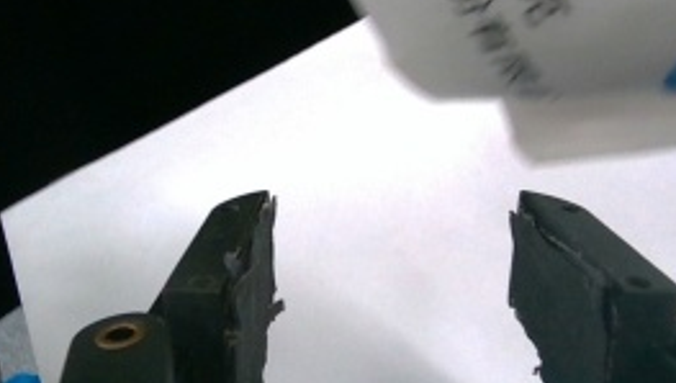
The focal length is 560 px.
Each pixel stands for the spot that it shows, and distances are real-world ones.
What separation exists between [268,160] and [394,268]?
124 mm

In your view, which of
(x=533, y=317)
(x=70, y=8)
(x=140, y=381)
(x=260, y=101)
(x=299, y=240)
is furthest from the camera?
(x=70, y=8)

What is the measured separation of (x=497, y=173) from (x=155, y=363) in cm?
20.9

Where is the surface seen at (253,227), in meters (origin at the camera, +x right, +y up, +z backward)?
(-0.014, -0.006, -0.095)

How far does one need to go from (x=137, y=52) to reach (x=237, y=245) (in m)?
0.937

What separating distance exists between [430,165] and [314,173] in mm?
62

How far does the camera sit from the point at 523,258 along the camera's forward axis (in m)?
0.097

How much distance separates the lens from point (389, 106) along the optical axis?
0.325 metres

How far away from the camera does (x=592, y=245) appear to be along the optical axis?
0.080 metres

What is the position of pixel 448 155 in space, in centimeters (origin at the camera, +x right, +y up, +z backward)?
(5.4, 1.7, -27.1)

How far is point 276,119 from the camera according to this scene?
0.356 metres

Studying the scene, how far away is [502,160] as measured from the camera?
257 mm

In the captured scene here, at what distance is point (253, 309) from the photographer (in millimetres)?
86

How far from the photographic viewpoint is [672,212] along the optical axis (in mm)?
204

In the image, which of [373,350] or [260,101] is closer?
[373,350]

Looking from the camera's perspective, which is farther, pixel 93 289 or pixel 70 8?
pixel 70 8

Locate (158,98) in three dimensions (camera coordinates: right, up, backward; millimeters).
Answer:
(-315, 162, -987)

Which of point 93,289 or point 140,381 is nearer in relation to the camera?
point 140,381

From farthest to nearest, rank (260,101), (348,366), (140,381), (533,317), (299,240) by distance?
1. (260,101)
2. (299,240)
3. (348,366)
4. (533,317)
5. (140,381)

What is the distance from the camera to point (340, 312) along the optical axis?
21.3 cm

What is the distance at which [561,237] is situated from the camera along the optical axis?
0.084 meters

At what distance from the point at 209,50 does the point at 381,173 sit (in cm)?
78.7

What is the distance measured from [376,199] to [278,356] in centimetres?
8.9
